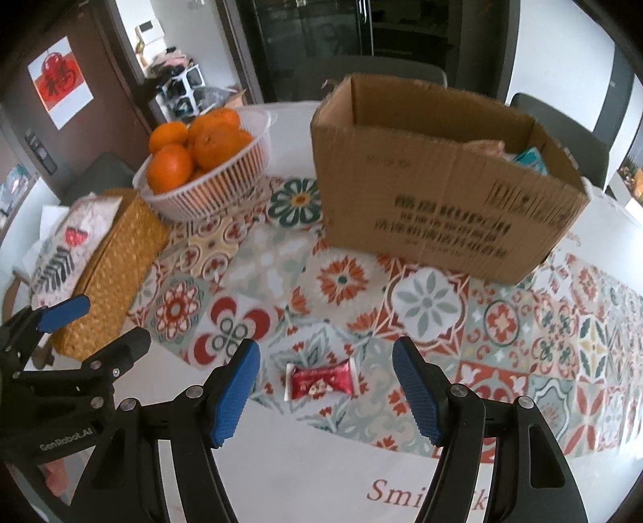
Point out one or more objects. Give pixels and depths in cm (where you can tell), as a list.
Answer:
- patterned cloth (341, 277): 26.5 cm
- wicker tissue box (109, 281)
- cardboard box (442, 193): 16.5 cm

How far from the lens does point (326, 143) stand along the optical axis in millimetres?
159

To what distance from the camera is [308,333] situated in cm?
24.0

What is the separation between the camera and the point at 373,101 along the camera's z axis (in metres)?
0.23

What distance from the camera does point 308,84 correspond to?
1.549ft

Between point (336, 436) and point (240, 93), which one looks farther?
point (240, 93)

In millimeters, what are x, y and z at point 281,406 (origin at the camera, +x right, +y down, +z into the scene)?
(-41, 122, 209)

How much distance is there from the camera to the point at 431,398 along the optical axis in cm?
7.2

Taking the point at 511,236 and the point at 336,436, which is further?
the point at 336,436

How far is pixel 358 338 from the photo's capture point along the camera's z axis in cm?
23.3

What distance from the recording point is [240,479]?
0.569 ft

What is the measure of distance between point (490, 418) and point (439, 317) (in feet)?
0.58

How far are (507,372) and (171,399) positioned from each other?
36.7cm

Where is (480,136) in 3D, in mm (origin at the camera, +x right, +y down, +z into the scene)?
(185, -169, 218)

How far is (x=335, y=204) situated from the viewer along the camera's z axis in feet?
0.71

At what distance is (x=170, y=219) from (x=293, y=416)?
1.116 feet

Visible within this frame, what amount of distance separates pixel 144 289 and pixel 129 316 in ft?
0.16
